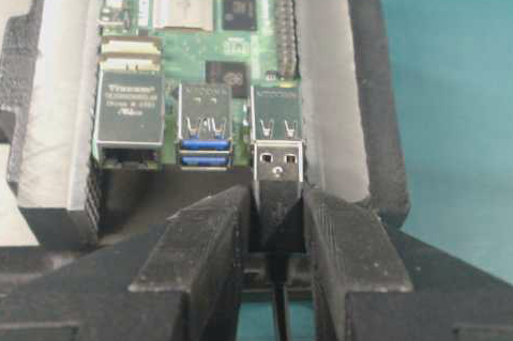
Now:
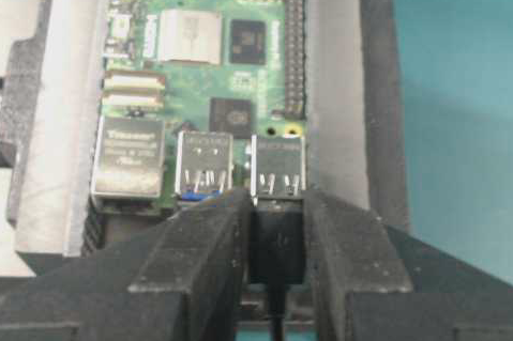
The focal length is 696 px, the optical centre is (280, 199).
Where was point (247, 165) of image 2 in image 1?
[245, 121]
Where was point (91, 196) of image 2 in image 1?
[93, 152]
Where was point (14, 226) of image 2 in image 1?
[15, 188]
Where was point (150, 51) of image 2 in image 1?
[145, 20]
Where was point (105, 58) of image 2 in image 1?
[101, 26]
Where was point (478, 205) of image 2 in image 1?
[466, 175]
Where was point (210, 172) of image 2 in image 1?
[211, 119]
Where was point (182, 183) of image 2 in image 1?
[184, 130]
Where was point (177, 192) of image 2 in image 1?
[179, 139]
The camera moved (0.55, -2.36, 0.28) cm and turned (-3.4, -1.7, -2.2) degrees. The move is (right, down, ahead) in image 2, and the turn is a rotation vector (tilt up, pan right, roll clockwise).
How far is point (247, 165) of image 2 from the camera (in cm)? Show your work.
Same point in image 1: (245, 121)
Lens distortion: small
Without the rotation = (245, 121) rotated by (3.4, 1.7, 2.2) degrees = (269, 78)
Disparity in y = 78 - 165 = -87 px
Pixels from centre = 78 - 199 = -121 px
Depth = (focal length * move down - pixels from centre * move ahead) / disparity = (696 * (-2.36) - (-121) * 0.28) / (-87) = (-1642.56 - (-33.88)) / (-87) = -1608.68 / (-87) = 18.5 cm
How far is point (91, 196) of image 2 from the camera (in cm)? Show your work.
Same point in image 1: (93, 152)
Lens distortion: small
Without the rotation = (93, 152) rotated by (3.4, 1.7, 2.2) degrees = (117, 104)
Disparity in y = 104 - 196 = -92 px
Pixels from centre = 104 - 199 = -95 px
Depth = (focal length * move down - pixels from centre * move ahead) / disparity = (696 * (-2.36) - (-95) * 0.28) / (-92) = (-1642.56 - (-26.6)) / (-92) = -1615.96 / (-92) = 17.6 cm
